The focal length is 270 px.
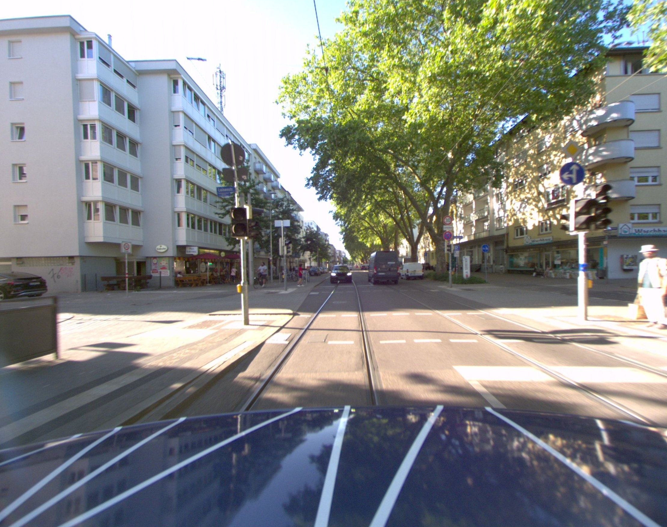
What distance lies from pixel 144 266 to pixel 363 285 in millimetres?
17696

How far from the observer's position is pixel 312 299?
45.8ft

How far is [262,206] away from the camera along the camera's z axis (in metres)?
27.5

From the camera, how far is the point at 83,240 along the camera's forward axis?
1920 centimetres

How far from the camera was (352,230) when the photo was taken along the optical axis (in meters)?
60.1

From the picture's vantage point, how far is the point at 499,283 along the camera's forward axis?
1995 cm

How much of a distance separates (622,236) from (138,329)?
28084 millimetres

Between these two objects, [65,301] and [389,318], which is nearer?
[389,318]

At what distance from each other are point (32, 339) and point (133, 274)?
20.5 metres

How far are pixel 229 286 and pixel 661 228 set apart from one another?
32.6 meters

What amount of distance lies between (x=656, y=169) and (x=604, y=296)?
623 inches

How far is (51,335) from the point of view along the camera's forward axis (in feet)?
14.2

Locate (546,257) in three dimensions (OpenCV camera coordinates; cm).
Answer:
(2547, -71, 3116)

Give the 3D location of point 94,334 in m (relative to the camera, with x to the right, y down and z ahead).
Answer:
(-6.16, 1.86, 7.44)

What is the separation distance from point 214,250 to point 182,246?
18.8ft

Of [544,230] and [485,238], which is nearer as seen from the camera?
[544,230]

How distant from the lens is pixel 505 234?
3181cm

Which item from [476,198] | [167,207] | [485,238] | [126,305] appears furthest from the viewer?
[476,198]

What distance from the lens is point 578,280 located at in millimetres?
19405

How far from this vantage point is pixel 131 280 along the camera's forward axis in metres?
19.4

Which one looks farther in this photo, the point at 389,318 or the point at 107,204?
the point at 107,204

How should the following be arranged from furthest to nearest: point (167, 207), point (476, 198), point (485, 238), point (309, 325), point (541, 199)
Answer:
point (476, 198) → point (485, 238) → point (541, 199) → point (167, 207) → point (309, 325)

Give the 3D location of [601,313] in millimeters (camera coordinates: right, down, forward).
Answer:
(8207, 1531, 7857)
